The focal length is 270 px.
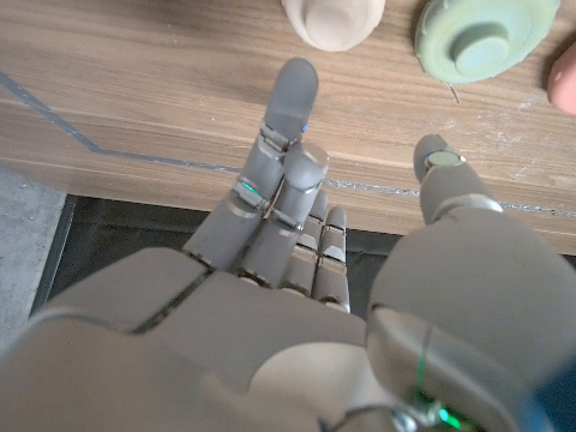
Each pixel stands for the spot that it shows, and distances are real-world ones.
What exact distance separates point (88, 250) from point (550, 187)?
811 millimetres

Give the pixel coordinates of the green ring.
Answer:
(485, 35)

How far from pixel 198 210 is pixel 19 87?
355mm

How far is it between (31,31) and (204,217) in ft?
1.392

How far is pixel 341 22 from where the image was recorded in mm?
129

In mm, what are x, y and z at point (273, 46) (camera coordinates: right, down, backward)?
(-9, -102, -181)

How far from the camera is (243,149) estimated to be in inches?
12.64

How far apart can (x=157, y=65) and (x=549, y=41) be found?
257 mm

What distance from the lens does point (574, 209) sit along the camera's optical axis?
351 millimetres

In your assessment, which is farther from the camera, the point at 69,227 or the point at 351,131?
the point at 69,227

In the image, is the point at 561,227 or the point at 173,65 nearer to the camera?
the point at 173,65

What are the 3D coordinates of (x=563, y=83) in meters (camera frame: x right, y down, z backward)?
(0.167, -0.074, -0.147)

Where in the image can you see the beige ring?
(333, 18)

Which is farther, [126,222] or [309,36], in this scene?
[126,222]

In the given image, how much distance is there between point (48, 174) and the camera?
1.637 ft

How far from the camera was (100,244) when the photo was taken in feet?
2.009

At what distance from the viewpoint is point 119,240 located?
612 mm

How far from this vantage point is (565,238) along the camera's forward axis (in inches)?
19.28

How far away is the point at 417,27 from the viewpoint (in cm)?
14.1
